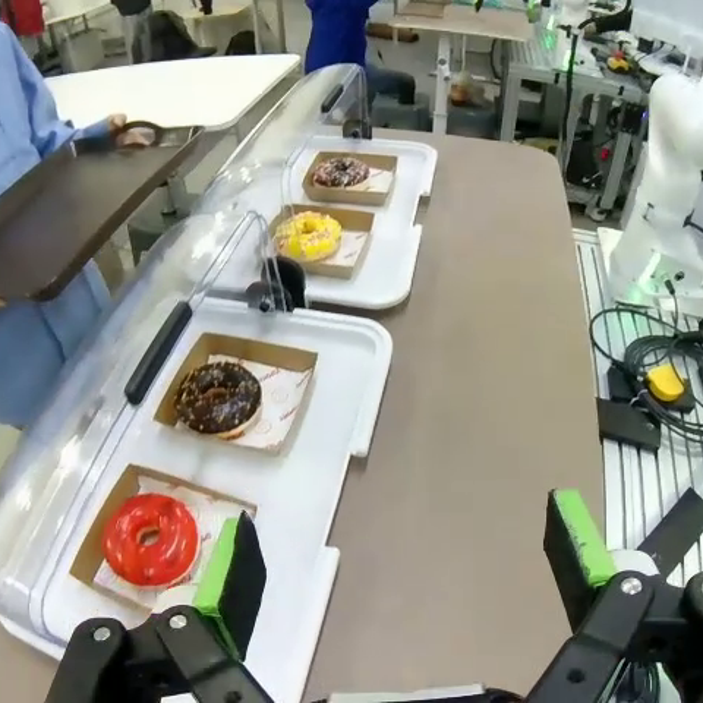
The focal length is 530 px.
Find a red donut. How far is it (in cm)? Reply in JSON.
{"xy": [148, 538], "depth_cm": 43.3}
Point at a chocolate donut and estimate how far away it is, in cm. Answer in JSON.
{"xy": [217, 402], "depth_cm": 52.7}
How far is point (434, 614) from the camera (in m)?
0.420
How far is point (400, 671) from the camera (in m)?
0.386
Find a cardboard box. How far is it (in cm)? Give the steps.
Pixel: (283, 369)
Opposite edges: (174, 375), (304, 405)
Span in the image = sqrt((304 - 174)^2 + (405 - 375)^2) = 133 px
Real span: about 14.5 cm
Distance = focal length * real span / span in the image = 530 * 14.5 / 133 = 57.8 cm
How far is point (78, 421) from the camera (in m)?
0.327
